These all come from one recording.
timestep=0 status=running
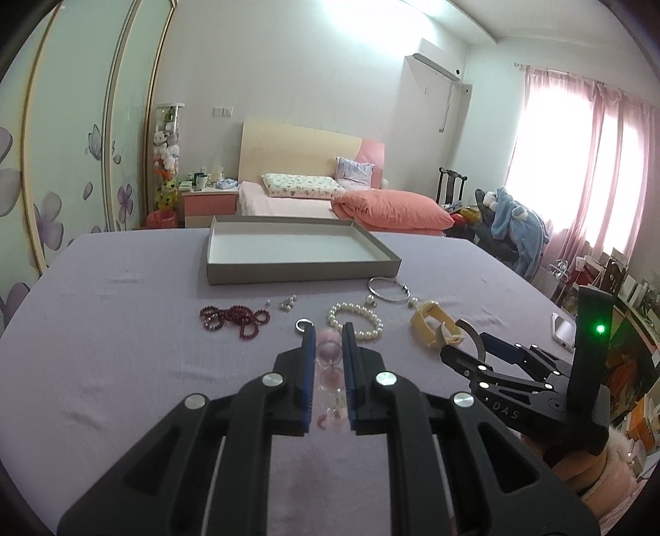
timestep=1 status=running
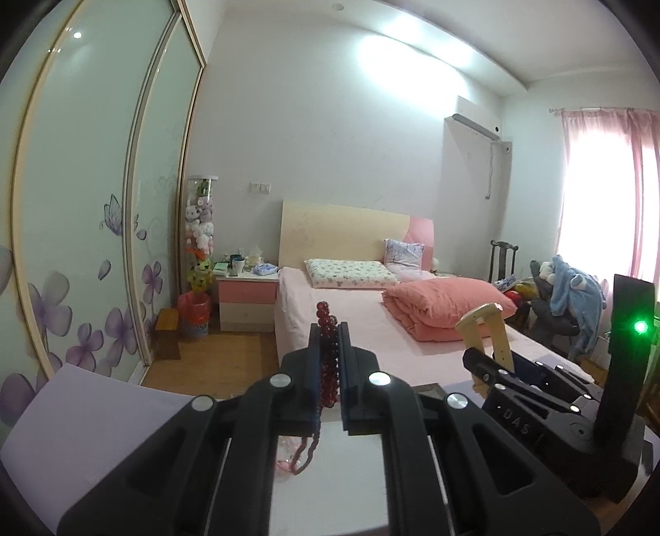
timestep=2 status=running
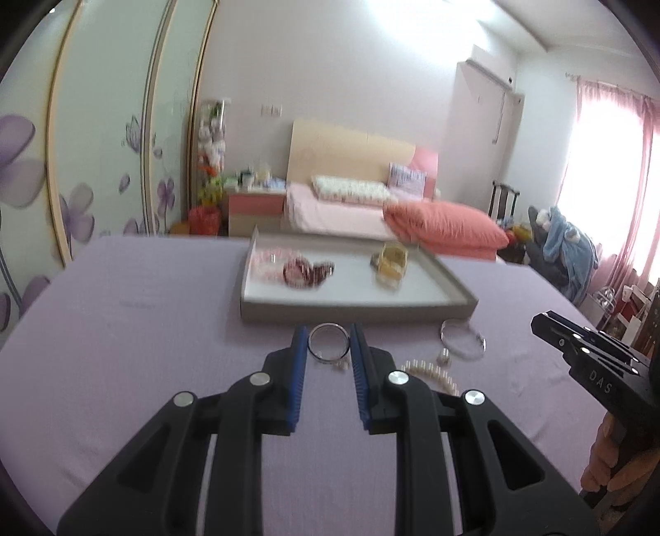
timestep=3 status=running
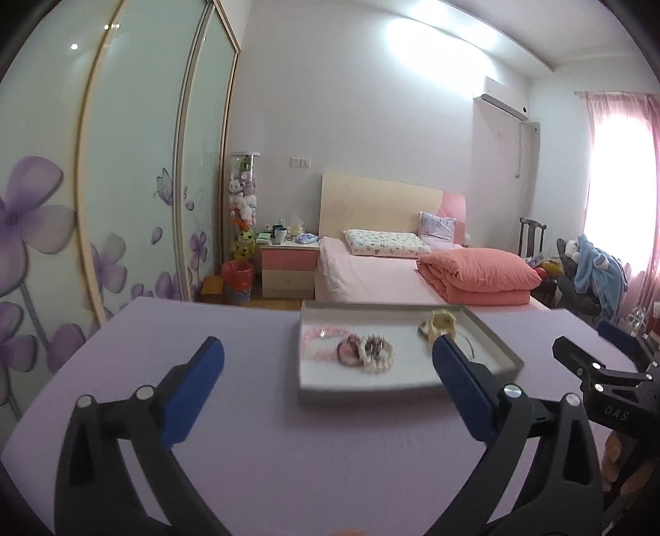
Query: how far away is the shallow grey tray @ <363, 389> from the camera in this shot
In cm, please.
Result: around 25 centimetres
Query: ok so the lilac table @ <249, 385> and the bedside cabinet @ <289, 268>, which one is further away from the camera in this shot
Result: the bedside cabinet
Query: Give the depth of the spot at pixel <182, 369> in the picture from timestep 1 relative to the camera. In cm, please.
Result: around 130 centimetres
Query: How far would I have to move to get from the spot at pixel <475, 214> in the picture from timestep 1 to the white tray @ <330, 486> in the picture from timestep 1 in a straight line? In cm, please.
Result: around 305 centimetres
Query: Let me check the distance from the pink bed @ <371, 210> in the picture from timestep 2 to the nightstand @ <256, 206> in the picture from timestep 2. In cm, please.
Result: around 89 centimetres
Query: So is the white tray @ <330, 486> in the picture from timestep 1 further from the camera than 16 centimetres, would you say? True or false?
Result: true
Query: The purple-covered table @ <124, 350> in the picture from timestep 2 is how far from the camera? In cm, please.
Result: around 19 centimetres
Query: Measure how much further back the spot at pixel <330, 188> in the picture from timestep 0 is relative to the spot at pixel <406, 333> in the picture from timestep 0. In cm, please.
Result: around 171 centimetres
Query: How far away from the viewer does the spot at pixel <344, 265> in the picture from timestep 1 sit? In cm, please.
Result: around 203 centimetres
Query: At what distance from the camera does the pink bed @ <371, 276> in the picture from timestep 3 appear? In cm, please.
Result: around 153 centimetres
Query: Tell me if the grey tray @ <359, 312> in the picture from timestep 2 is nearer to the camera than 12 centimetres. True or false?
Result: false
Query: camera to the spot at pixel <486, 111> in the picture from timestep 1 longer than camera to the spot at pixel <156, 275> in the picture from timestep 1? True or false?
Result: true
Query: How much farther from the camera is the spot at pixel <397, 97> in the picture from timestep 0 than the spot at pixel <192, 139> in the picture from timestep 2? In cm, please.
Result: 56 centimetres
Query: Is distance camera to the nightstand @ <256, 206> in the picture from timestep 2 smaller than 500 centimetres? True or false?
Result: true
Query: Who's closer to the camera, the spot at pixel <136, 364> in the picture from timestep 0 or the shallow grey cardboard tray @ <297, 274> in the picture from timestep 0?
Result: the spot at pixel <136, 364> in the picture from timestep 0
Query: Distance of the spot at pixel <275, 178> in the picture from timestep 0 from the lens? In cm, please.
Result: around 200 centimetres
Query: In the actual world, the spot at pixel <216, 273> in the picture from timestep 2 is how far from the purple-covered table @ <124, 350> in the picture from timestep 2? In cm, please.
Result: around 18 centimetres
